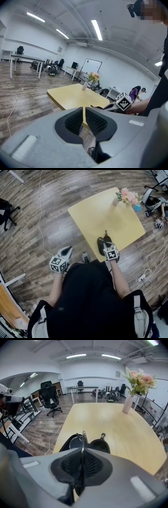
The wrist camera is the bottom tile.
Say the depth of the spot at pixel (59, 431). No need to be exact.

I'd estimate 1.20 m.

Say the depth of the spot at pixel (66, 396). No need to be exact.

I'd estimate 3.77 m.

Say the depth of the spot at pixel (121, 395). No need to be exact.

I'd estimate 3.76 m.

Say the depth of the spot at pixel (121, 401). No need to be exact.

I'd estimate 2.60 m.

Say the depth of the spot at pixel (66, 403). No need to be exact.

I'd estimate 2.53 m.

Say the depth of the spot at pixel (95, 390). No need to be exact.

I'd estimate 3.10 m.

